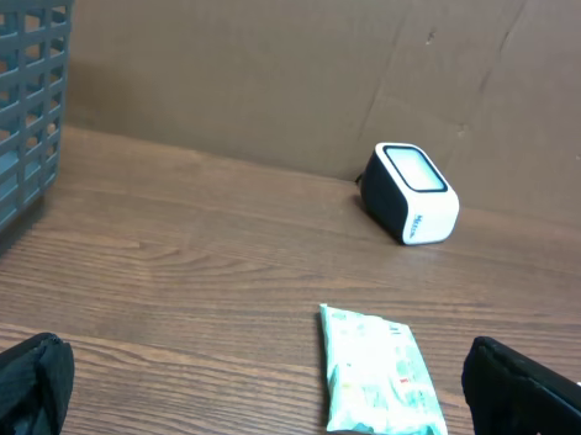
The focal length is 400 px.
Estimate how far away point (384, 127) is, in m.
0.60
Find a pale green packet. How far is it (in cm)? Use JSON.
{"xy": [385, 403], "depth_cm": 25.8}
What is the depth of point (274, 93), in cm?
57.9
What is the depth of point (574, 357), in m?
0.38
